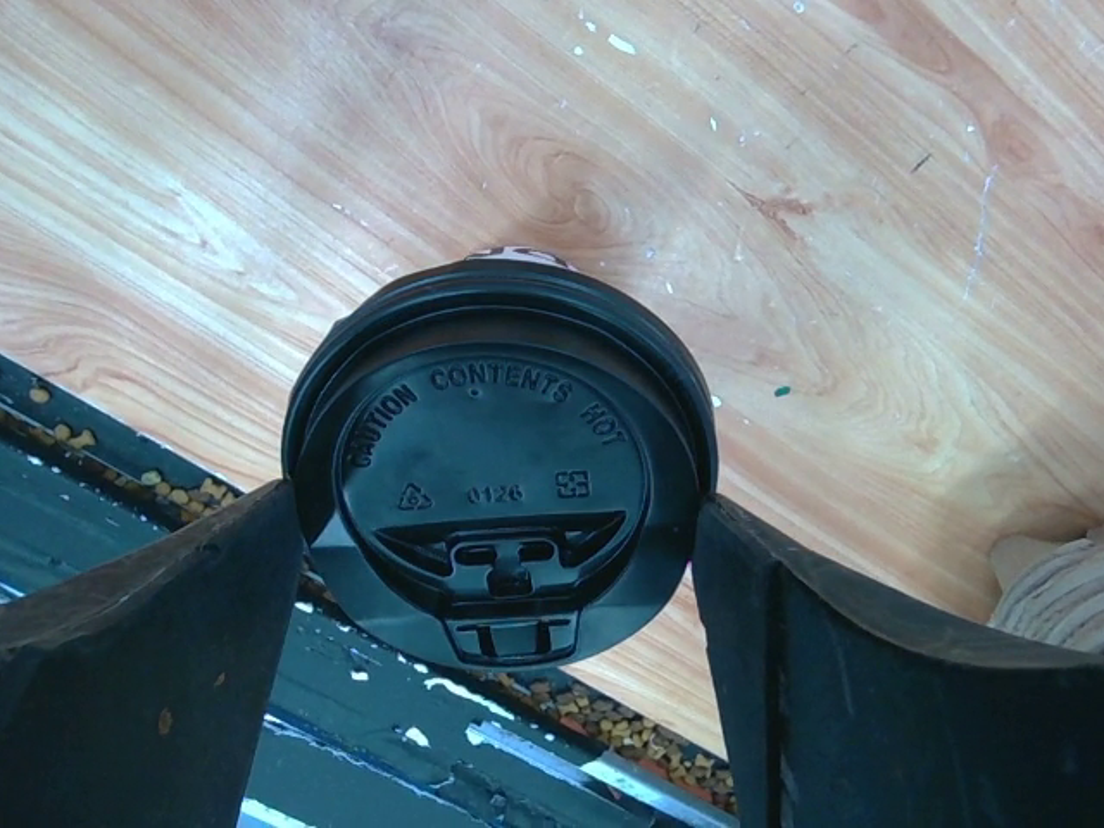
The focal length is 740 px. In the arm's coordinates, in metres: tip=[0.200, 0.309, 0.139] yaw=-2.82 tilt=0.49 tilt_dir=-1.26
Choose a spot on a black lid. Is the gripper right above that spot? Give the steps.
Black lid: at (497, 435)
Spot straight below the gripper: (494, 499)
Error right in the picture ≈ 0.001 m
Error up in the picture ≈ 0.020 m
Picture right, in the arm's axes = (cos(yaw), sin(yaw)) = (cos(-2.82), sin(-2.82)) = (-0.949, -0.316)
Picture up, in the arm's axes = (-sin(yaw), cos(yaw)) = (0.316, -0.949)
Move = error right × picture right + error up × picture up = 0.001 × (-0.949, -0.316) + 0.020 × (0.316, -0.949) = (0.005, -0.019) m
Target = tip + move = (0.200, 0.309) + (0.005, -0.019) = (0.205, 0.290) m
Length of the move = √(0.005² + (-0.019)²) = 0.01965 m
Lined up (within 0.02 m)? 0.01965 < 0.02, so yes
